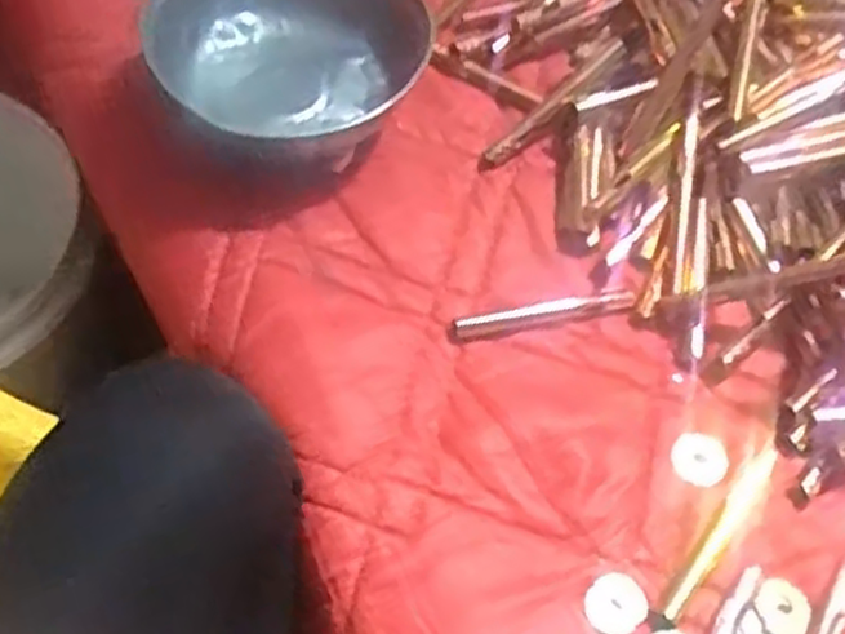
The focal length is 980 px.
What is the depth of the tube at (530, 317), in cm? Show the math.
Edge pixels: (448, 333), (635, 296)
Physical size ≈ 9.0 cm
Apparent size = √((635 - 448)² + (333 - 296)²) = 191 px
Depth = focal length · physical size / apparent size = 980 · 9.0 / 191 = 46.2 cm
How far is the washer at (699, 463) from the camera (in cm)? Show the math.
Edge pixels: (670, 460), (729, 460)
Physical size ≈ 2.6 cm
Apparent size = 729 - 670 = 59 px
Depth = focal length · physical size / apparent size = 980 · 2.6 / 59 = 43.2 cm
